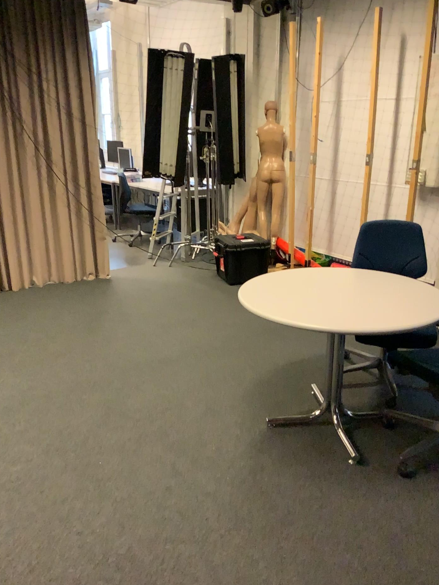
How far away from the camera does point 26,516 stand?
202 centimetres

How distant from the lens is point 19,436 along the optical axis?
2532mm

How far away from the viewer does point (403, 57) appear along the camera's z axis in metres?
4.23

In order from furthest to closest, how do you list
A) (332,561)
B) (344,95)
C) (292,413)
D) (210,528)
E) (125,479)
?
1. (344,95)
2. (292,413)
3. (125,479)
4. (210,528)
5. (332,561)

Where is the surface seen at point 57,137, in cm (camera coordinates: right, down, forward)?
(-151, -144, 464)

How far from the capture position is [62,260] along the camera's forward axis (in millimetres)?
4971

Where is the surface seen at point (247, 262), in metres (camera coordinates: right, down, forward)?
(0.28, -0.29, 4.87)

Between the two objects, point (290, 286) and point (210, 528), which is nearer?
point (210, 528)

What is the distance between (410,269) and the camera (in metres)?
3.03

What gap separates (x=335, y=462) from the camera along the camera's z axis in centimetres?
235

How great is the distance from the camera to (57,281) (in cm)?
500

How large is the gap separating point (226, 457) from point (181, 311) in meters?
1.99

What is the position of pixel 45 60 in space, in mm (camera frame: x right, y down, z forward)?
(-1553, -2076, 4446)

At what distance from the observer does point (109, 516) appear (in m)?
2.02

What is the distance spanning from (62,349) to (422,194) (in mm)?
3047

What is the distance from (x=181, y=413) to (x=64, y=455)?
0.66 m

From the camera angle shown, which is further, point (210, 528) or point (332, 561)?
point (210, 528)

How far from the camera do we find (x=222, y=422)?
2672mm

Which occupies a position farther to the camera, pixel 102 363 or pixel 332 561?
pixel 102 363

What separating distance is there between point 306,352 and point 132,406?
4.34 ft

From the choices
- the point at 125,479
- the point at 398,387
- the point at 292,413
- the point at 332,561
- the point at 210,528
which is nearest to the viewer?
the point at 332,561

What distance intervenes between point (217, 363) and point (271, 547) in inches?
61.3

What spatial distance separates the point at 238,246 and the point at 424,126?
6.35ft
